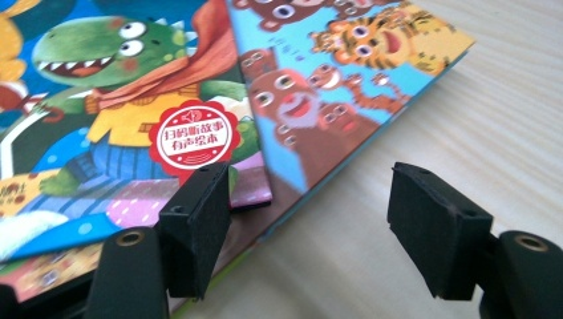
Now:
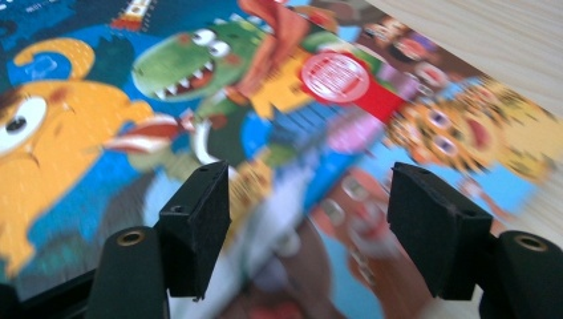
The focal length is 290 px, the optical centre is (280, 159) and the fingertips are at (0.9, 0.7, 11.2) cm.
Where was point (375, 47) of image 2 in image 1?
out of view
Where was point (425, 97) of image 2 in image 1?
[351, 16]
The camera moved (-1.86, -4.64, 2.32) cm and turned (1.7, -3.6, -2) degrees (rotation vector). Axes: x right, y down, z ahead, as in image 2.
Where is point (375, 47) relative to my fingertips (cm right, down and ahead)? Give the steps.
Same point in image 1: out of view, so can't triangulate
Estimated depth ≈ 16.5 cm
Right of the camera = (x - centre x) × depth / focal length = (375 - 280) × 16.5 / 290 = 5.4 cm
Down from the camera = (y - centre y) × depth / focal length = (47 - 159) × 16.5 / 290 = -6.4 cm
Offset = (right, down, depth) - fingertips = (5.4, -6.4, 16.5) - (0.9, 0.7, 11.2) = (4.5, -7.1, 5.3) cm
If I closed now, would that point be between the fingertips? no
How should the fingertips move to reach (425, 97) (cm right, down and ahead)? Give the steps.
Same point in image 1: (351, 16)
Lens distortion: small
With the camera's turn undone = (351, 16) rotated by (-1.7, 3.6, 2) degrees = (374, 27)
Parallax in y = 27 - 97 = -70 px
Pixels from centre = 27 - 159 = -132 px
Depth = (focal length × move down - pixels from centre × move ahead) / parallax = (290 × (-4.64) - (-132) × 2.32) / (-70) = (-1345.6 - (-306.24)) / (-70) = -1039.36 / (-70) = 14.8 cm
Right of the camera = (x - centre x) × depth / focal length = (425 - 280) × 14.8 / 290 = 7.4 cm
Down from the camera = (y - centre y) × depth / focal length = (97 - 159) × 14.8 / 290 = -3.2 cm
Offset = (right, down, depth) - fingertips = (7.4, -3.2, 14.8) - (0.9, 0.7, 11.2) = (6.5, -3.9, 3.6) cm
If I closed now, would that point be between the fingertips? no
